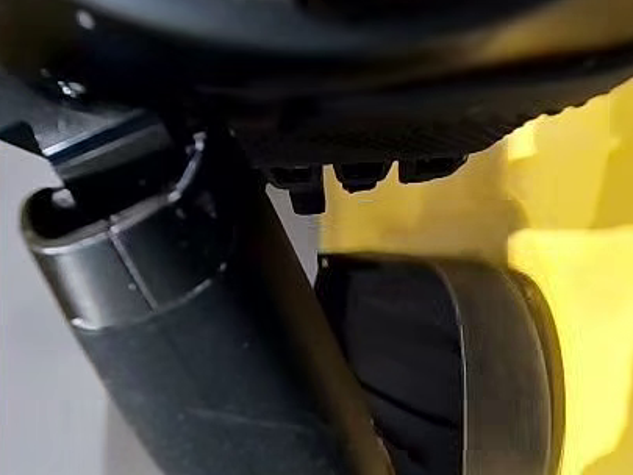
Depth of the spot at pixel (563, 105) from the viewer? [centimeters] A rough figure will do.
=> 7 centimeters, roughly.
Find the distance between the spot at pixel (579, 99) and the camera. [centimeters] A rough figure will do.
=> I'd estimate 7 centimeters.
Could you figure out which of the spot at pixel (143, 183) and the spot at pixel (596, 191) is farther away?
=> The spot at pixel (596, 191), by depth.
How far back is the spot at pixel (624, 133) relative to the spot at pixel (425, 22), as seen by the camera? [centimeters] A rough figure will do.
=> The spot at pixel (624, 133) is 10 centimeters farther back.
